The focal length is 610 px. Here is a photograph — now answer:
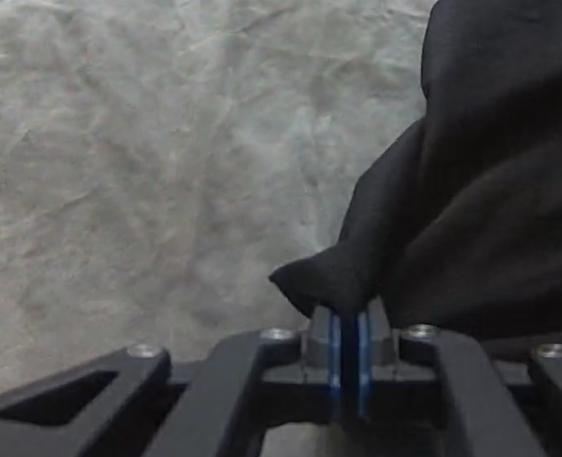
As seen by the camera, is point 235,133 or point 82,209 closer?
point 82,209

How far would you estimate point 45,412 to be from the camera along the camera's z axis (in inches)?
3.22

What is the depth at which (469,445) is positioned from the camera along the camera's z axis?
68mm

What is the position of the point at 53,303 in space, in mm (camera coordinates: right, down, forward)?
(-76, 26, 193)

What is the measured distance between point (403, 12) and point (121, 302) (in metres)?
0.245

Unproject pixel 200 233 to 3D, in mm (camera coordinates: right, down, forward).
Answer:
(-29, 2, 222)

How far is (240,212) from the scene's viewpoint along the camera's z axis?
232mm

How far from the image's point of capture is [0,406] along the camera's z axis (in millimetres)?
78

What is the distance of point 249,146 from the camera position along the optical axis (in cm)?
25.2

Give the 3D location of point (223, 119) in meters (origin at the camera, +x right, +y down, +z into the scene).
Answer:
(-0.025, -0.046, 0.257)

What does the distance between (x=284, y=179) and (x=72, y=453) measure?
18.7cm

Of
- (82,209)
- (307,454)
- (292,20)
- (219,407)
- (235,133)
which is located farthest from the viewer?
(292,20)

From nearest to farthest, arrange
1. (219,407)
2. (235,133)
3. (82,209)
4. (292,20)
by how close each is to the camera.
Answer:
(219,407) < (82,209) < (235,133) < (292,20)

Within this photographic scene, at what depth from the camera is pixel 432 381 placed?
9.6 centimetres

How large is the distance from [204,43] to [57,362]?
16.8 cm

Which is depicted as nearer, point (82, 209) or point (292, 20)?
point (82, 209)

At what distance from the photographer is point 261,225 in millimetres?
231

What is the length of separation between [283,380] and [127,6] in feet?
0.801

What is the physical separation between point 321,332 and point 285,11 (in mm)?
242

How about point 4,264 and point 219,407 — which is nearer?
point 219,407

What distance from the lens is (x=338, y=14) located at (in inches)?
12.78

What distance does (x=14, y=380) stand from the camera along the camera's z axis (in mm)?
175

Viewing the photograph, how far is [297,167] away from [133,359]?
0.546ft
